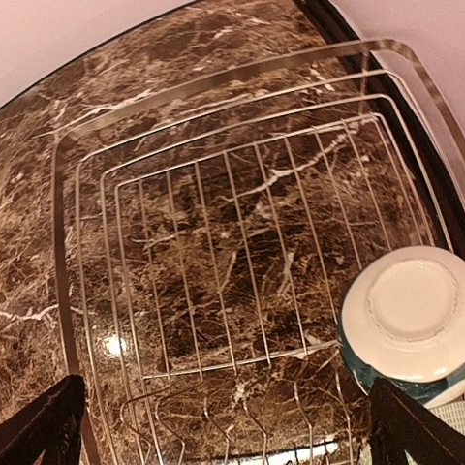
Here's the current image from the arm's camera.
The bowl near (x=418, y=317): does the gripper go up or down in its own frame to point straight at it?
down
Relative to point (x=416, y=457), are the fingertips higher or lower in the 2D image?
higher
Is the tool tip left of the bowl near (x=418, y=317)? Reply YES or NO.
YES
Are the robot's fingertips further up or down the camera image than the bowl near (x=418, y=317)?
down
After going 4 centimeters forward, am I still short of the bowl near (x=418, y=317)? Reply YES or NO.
YES
